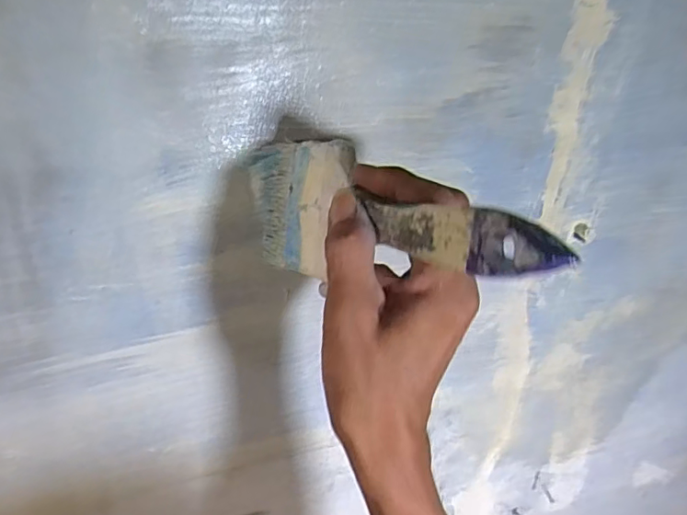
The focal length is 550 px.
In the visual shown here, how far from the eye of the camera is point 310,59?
12.34 inches

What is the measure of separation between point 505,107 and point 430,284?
20.8 cm

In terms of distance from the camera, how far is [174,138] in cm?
30.9

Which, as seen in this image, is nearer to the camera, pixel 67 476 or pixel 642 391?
pixel 67 476

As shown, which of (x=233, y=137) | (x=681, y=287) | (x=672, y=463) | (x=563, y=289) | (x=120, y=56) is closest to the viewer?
(x=120, y=56)

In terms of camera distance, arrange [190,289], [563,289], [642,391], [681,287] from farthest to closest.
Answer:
1. [642,391]
2. [681,287]
3. [563,289]
4. [190,289]

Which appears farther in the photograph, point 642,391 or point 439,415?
point 642,391

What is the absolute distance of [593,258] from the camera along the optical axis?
0.50 m

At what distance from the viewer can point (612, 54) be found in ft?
1.29

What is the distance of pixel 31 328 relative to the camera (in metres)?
0.33

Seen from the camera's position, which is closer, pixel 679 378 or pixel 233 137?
pixel 233 137

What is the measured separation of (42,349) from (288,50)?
0.763ft

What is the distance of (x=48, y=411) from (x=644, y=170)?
49.4 cm

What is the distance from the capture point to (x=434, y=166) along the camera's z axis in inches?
15.24

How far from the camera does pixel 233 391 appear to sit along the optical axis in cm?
40.7

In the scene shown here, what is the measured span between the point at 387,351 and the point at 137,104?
0.19 m

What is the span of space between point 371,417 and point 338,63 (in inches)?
7.90

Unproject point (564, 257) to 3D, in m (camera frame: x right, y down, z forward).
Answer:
(0.073, 0.000, 0.183)

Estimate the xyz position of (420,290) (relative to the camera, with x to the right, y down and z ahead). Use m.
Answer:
(0.033, 0.014, 0.237)

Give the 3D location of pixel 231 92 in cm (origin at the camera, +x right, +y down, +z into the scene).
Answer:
(-6.3, -9.3, 30.9)

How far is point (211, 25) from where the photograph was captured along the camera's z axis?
28.7 centimetres

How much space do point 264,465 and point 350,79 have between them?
0.32m

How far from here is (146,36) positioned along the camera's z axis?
27.9 cm
